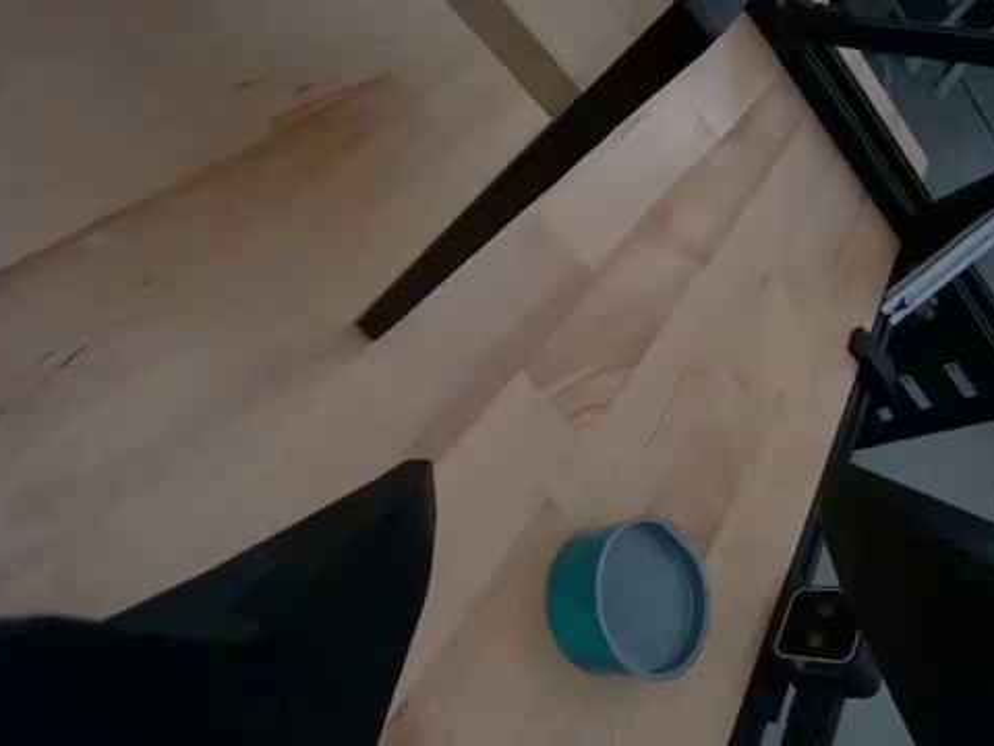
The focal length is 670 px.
The gripper's remaining advance to be level with the black bar at pixel <671, 42> is 5 centimeters.
From the hand camera's perspective, the black bar at pixel <671, 42> is offset from the gripper centerline by 7 centimeters up.
